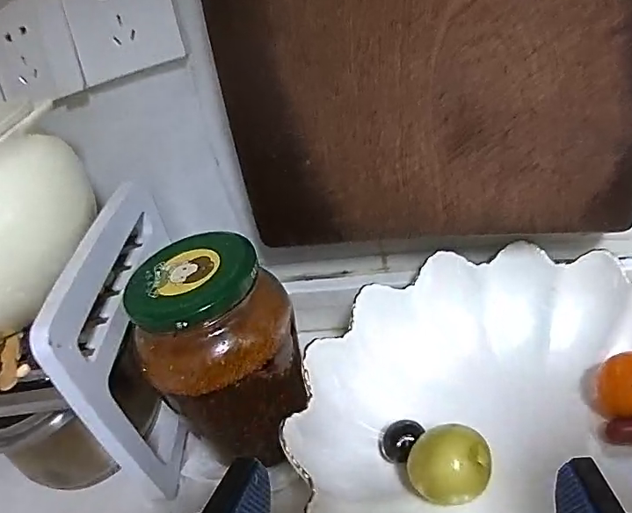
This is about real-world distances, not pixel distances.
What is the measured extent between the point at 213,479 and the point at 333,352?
12.8cm

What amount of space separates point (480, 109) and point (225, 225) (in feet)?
0.713

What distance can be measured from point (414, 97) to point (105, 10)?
221mm

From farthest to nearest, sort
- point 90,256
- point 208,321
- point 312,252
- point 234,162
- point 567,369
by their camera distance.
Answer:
point 312,252 > point 234,162 > point 567,369 > point 90,256 > point 208,321

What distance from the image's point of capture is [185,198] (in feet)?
1.377

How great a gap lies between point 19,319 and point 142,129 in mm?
162

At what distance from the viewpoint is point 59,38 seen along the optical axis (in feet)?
1.128

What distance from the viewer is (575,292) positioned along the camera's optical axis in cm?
36.2

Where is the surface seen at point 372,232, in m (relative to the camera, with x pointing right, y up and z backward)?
(0.038, 0.017, -0.372)

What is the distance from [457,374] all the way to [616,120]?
0.673ft

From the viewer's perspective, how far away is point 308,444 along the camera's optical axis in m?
0.292

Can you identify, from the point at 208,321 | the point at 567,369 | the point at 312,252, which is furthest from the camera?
the point at 312,252

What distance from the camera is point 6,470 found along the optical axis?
0.407m

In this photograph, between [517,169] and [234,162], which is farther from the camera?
[234,162]

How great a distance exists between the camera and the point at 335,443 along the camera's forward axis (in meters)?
0.309

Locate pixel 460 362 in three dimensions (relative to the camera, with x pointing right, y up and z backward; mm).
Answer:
(102, -75, -370)

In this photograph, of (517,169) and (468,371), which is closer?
(517,169)

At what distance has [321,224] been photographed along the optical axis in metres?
0.376

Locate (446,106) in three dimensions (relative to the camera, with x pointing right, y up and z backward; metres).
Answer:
(0.075, 0.092, -0.312)

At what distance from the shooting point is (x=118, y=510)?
1.150 feet

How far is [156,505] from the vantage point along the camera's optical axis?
34.7 cm

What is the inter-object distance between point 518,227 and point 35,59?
37.7 cm

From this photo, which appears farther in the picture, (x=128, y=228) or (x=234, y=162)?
(x=234, y=162)
